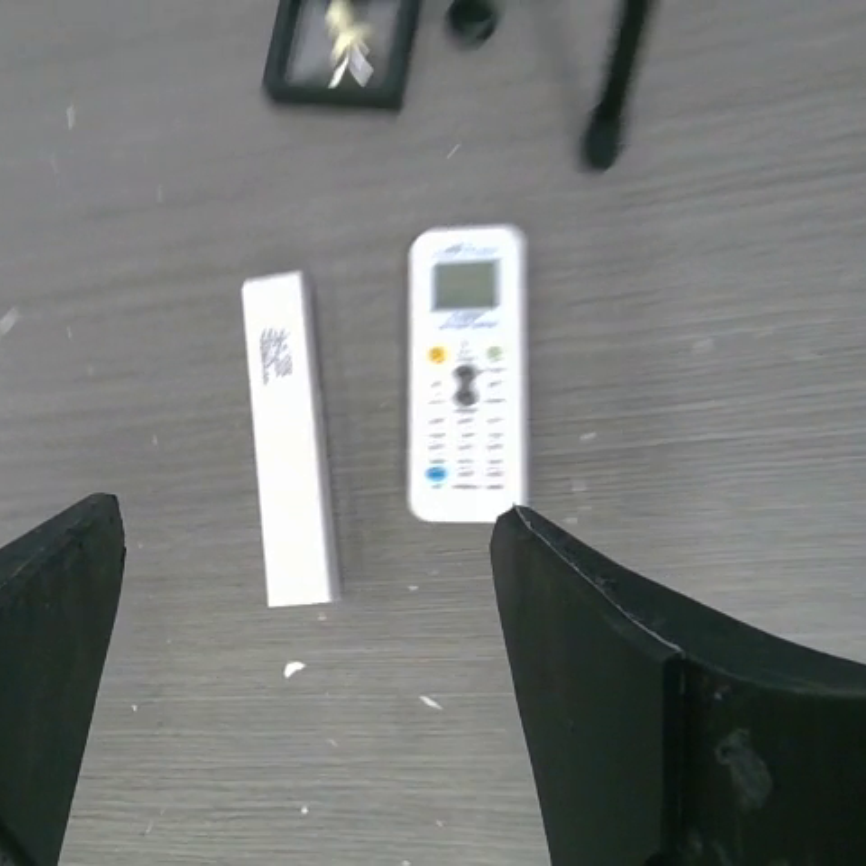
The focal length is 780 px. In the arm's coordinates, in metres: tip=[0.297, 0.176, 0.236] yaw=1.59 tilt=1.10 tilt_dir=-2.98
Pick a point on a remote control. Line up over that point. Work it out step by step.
Remote control: pixel (468, 392)
Going straight down, the gripper lands at: (443, 564)
Gap right in the picture ≈ 0.015 m
Gap up in the picture ≈ 0.072 m
Picture right, in the arm's axes = (cos(yaw), sin(yaw)) = (cos(1.59), sin(1.59)) = (-0.019, 1.000)
Picture up, in the arm's axes = (-sin(yaw), cos(yaw)) = (-1.000, -0.019)
Move = gap right × picture right + gap up × picture up = 0.015 × (-0.019, 1.000) + 0.072 × (-1.000, -0.019) = (-0.072, 0.014) m
Goal = tip + move = (0.297, 0.176) + (-0.072, 0.014) = (0.225, 0.190) m
Length of the move = √((-0.072)² + 0.014²) = 0.073 m
Lined up before moving (within 0.02 m)? 0.073 ≥ 0.02, so no
